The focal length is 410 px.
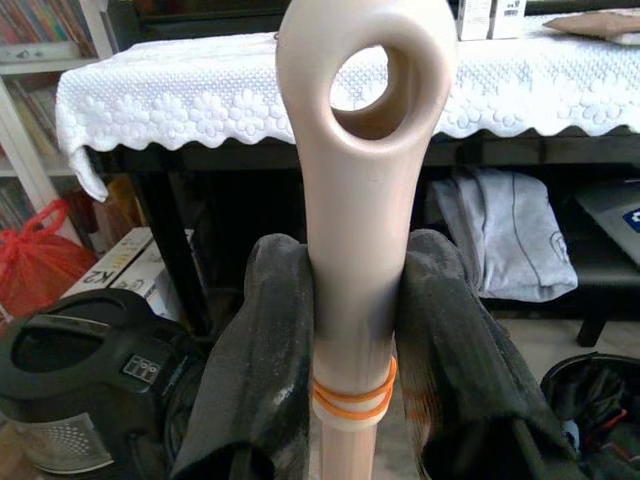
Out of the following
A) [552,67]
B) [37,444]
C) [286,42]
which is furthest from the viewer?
[37,444]

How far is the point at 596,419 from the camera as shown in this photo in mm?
596

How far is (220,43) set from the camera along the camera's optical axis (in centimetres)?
68.8

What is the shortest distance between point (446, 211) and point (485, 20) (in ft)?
0.937

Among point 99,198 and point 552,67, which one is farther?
point 99,198

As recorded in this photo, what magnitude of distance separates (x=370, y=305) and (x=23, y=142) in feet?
4.221

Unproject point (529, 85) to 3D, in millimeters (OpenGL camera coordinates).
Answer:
(261, 189, -509)

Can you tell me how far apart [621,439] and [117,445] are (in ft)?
2.413

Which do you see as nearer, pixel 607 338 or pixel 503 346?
pixel 503 346

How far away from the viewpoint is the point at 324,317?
0.295 ft

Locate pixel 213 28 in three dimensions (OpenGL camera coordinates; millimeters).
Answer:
(-214, 407, -796)

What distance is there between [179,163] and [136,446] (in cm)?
43.6

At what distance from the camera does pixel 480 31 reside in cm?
59.8

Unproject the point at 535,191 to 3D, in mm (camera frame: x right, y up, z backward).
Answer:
(338, 70, -641)

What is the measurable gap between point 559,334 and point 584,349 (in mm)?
66

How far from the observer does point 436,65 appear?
6.1 cm

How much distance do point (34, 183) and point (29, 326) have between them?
0.629m

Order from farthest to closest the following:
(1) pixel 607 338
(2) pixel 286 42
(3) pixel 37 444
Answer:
1. (1) pixel 607 338
2. (3) pixel 37 444
3. (2) pixel 286 42

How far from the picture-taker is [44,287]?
104.3cm

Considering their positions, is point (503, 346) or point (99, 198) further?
point (99, 198)

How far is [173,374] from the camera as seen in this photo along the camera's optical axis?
63.1 centimetres

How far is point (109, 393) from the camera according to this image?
0.574m

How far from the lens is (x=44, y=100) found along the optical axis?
43.83 inches
